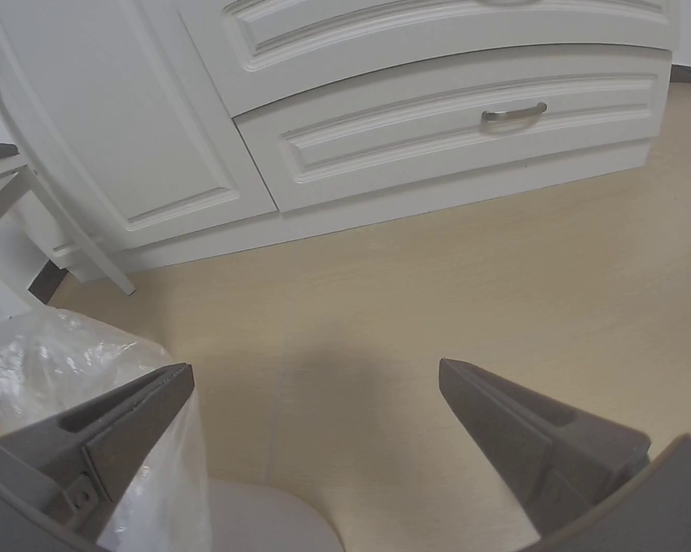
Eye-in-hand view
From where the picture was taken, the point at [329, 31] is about 22.7 centimetres away.
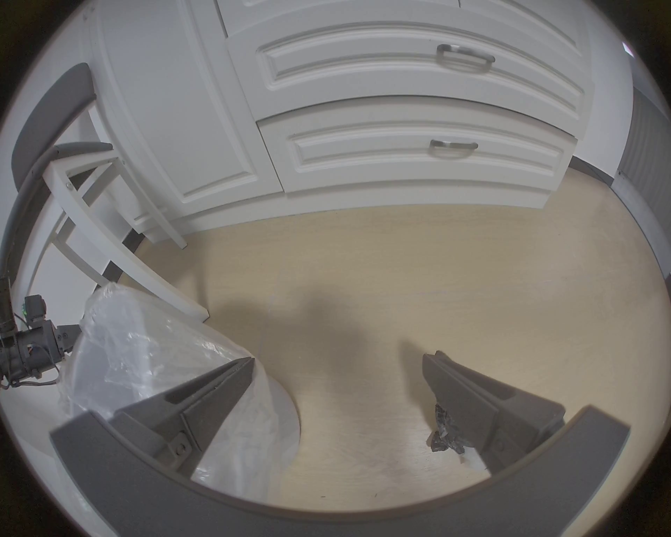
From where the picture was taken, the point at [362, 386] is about 23.7 centimetres away.
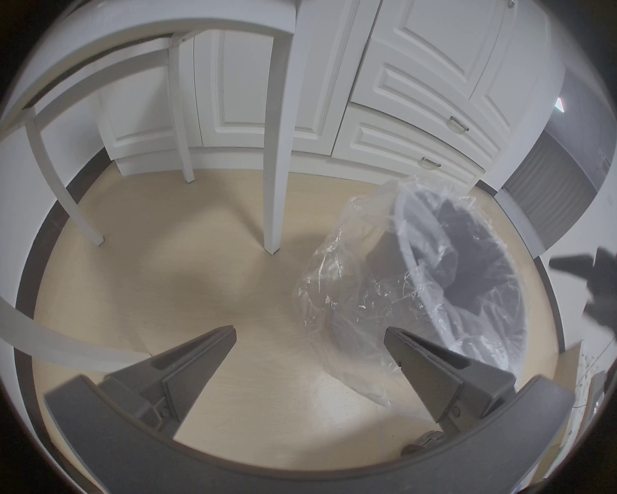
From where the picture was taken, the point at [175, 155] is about 40.7 centimetres away.
